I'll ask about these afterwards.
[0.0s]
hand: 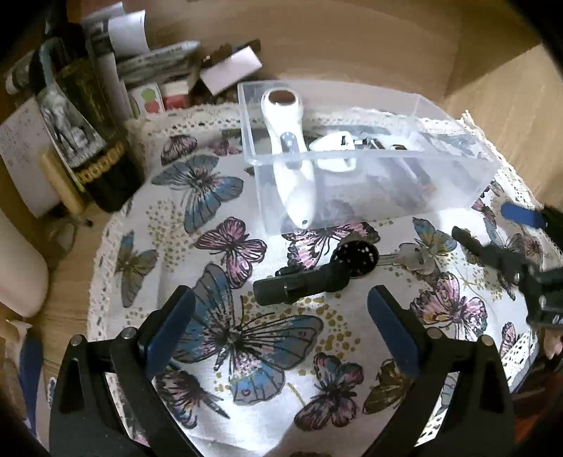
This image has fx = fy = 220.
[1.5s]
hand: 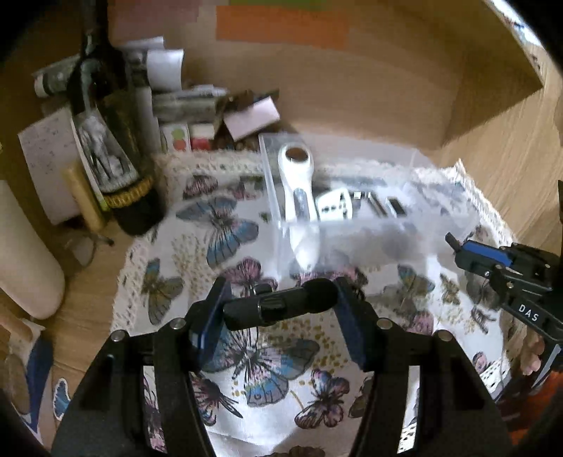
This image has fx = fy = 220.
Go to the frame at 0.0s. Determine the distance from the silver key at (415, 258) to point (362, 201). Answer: 0.069 meters
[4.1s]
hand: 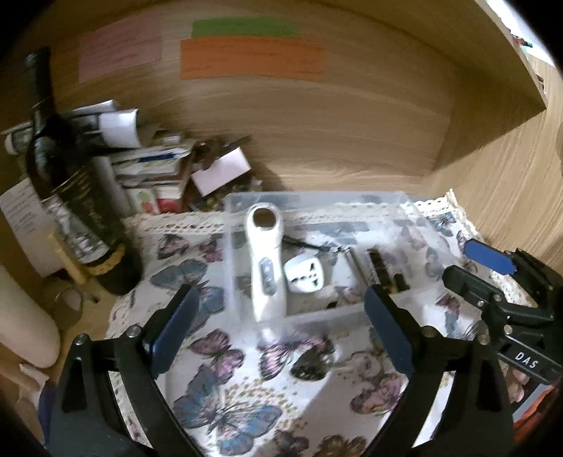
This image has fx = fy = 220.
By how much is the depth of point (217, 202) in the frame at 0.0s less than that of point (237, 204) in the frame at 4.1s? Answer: 0.076 meters
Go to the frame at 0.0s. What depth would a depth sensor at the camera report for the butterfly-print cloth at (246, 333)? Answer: 0.120 meters
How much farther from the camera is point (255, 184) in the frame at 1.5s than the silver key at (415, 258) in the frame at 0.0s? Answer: 0.135 meters
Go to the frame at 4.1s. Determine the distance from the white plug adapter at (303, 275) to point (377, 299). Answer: 0.129 meters
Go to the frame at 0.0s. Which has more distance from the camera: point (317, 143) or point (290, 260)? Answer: point (317, 143)
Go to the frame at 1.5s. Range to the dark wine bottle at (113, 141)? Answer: 0.138 meters
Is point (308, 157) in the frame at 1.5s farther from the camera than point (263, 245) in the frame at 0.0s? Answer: yes
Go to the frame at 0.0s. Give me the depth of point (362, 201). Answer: 0.148 meters
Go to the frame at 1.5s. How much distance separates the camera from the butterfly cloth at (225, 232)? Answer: 0.224 meters
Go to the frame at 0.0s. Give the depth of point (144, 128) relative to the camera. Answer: 0.189 meters
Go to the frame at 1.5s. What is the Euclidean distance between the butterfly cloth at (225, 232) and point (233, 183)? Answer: 0.081 meters
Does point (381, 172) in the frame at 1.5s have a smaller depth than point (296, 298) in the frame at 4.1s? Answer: no
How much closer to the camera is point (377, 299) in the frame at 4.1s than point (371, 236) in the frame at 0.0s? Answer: 0.073 meters
